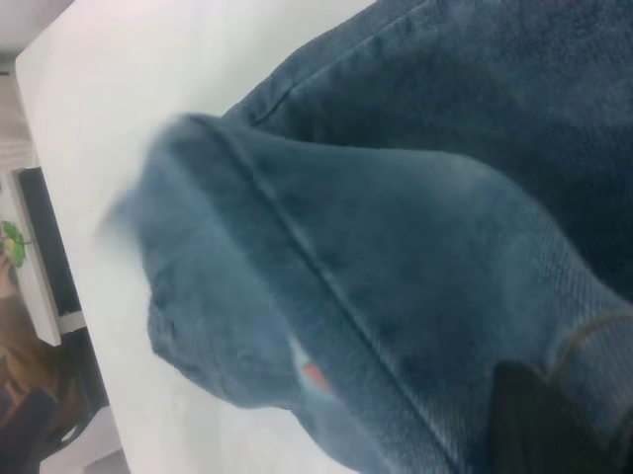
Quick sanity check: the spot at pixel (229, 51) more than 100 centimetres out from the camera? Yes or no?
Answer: no
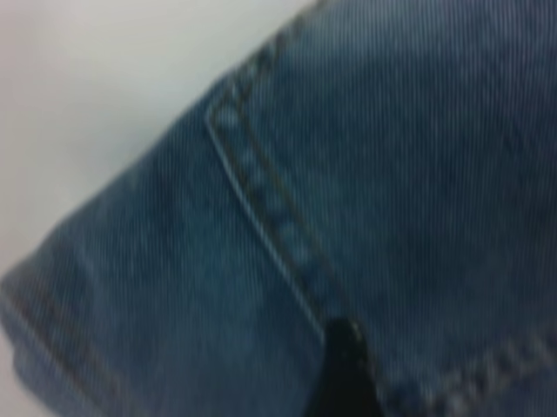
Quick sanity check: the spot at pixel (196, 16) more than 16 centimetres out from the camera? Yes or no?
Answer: yes
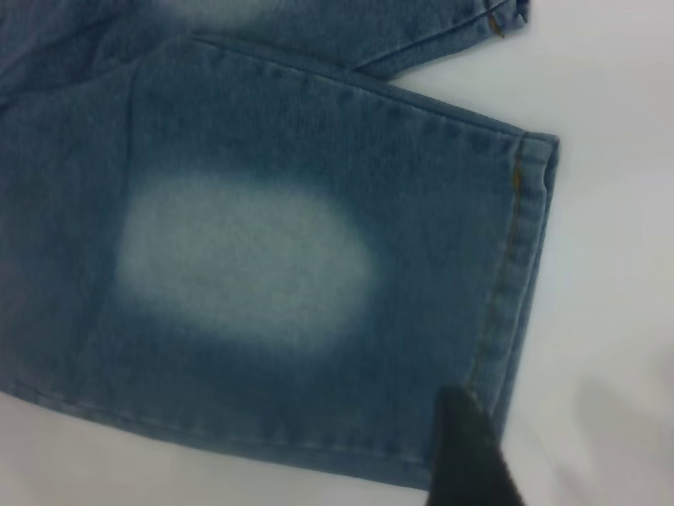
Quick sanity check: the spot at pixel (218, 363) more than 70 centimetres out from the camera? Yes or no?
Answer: no
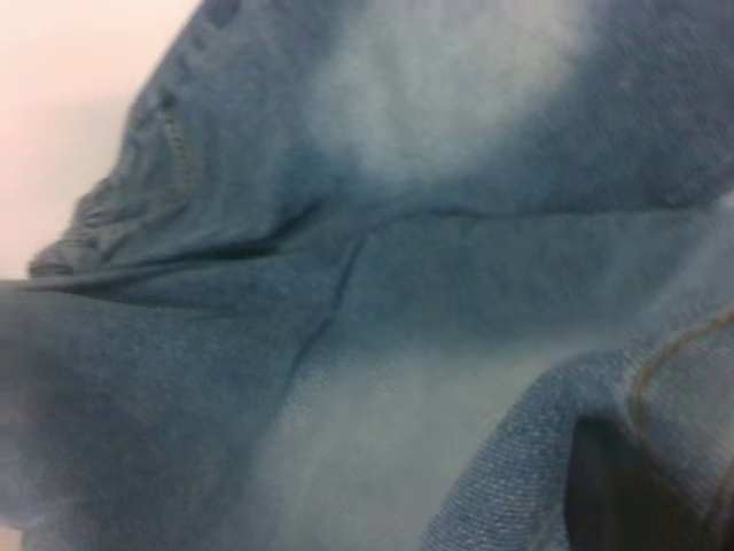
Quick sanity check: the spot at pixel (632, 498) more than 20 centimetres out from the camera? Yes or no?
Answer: no
